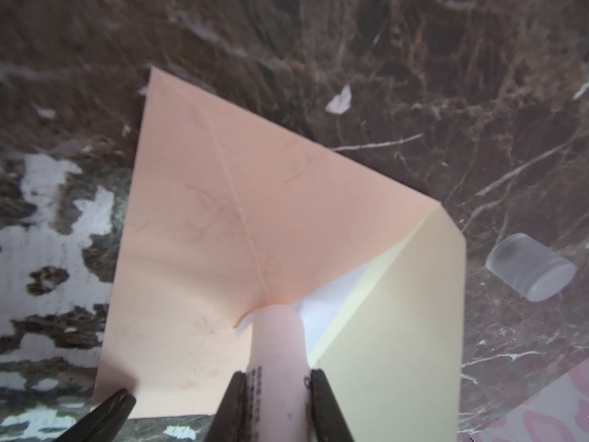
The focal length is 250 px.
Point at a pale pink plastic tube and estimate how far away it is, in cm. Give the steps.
Position in the image: (278, 370)
Endpoints: (247, 374), (310, 373)
Span in pixels = sqrt((310 - 247)**2 + (374 - 373)**2) = 63 px
True span ~ 2.2 cm
Distance = focal length * true span / span in pixels = 250 * 2.2 / 63 = 8.7 cm
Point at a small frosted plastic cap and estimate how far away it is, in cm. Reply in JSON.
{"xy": [533, 269], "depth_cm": 12.6}
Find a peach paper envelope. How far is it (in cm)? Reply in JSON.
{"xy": [261, 221], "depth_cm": 9.1}
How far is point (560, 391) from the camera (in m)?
0.39
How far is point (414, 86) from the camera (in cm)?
8.0
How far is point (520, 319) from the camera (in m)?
0.20
